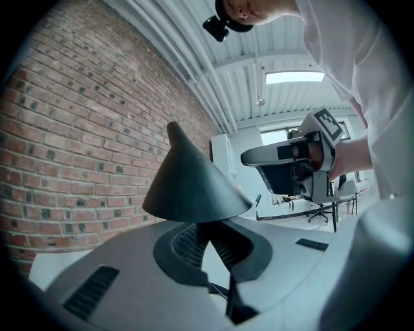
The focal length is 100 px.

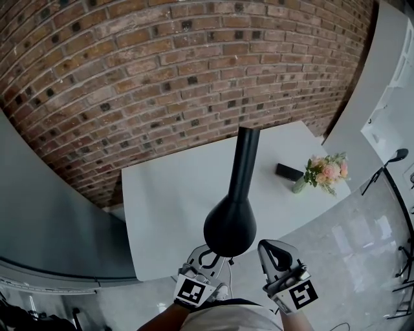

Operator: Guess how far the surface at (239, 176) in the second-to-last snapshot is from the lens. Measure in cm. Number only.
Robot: 253
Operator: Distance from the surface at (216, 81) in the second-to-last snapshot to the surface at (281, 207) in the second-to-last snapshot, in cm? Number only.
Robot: 301
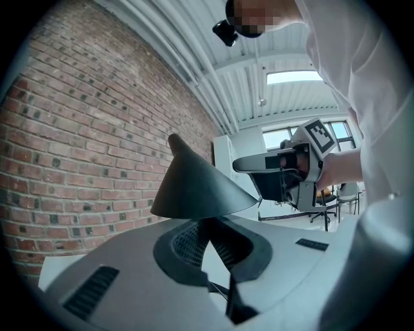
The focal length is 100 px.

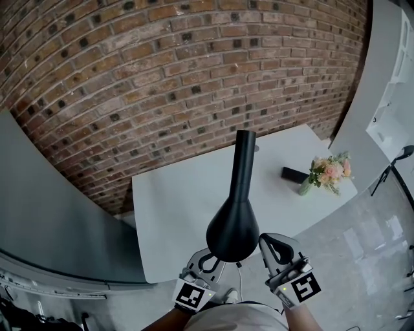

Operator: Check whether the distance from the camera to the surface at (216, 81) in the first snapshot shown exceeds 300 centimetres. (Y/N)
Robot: N.
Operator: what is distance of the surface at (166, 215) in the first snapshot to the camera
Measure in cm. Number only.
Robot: 8
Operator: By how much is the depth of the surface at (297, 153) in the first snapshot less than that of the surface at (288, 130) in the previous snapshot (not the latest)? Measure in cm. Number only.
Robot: 233
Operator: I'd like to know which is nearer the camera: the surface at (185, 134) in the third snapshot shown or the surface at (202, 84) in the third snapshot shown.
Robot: surface at (185, 134) in the third snapshot shown
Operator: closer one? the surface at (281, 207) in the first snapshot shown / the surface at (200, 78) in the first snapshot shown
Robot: surface at (200, 78) in the first snapshot shown
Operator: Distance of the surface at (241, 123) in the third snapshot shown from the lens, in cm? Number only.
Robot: 274
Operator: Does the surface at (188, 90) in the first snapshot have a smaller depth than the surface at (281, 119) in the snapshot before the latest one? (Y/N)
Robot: Y.
